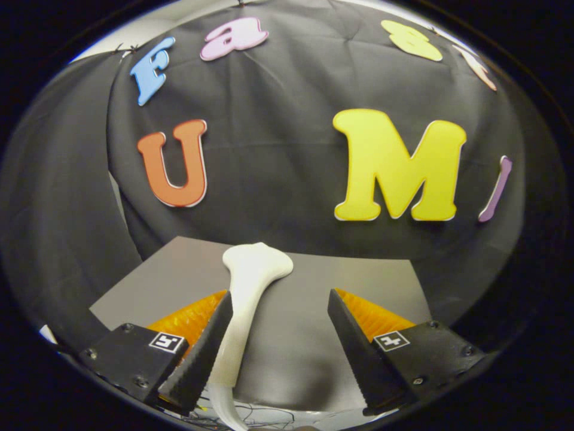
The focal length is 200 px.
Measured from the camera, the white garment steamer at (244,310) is 18.7 cm away.
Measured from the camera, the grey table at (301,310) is 22.9 cm away.
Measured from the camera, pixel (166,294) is 24.1 cm away.
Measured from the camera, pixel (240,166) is 46.6 cm away.
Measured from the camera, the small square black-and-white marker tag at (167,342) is 5.8 cm away.
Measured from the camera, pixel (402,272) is 30.1 cm away.
